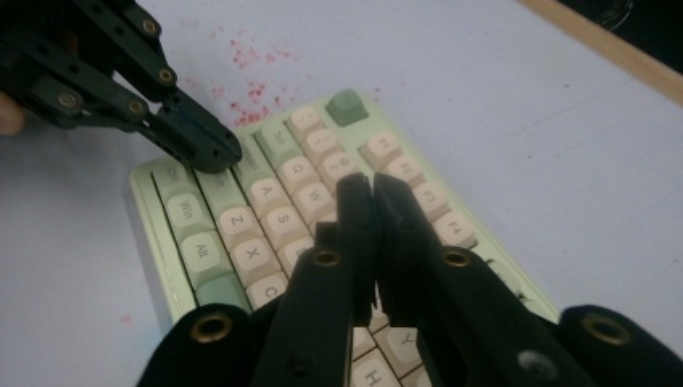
3D dist the point at 577,255 to the point at 147,118: 9.2 in.
camera-nearest of the point at 171,234 and the point at 577,255: The point at 171,234.
farther target (the point at 525,268, the point at 147,118): The point at 525,268.
the point at 351,118 compared to the point at 305,18, nearer: The point at 351,118.
measured depth of the point at 57,282: 6.5 in.
